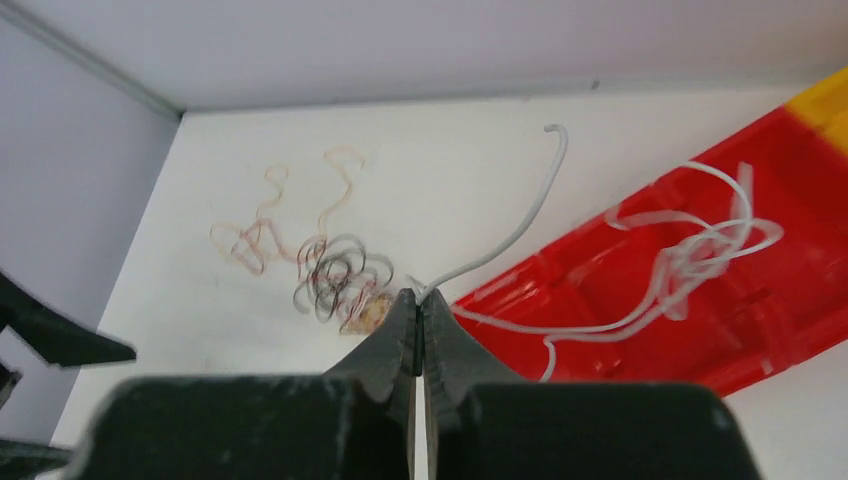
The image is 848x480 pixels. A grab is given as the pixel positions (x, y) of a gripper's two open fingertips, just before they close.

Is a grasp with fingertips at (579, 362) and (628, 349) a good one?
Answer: Yes

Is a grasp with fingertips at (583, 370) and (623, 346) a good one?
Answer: Yes

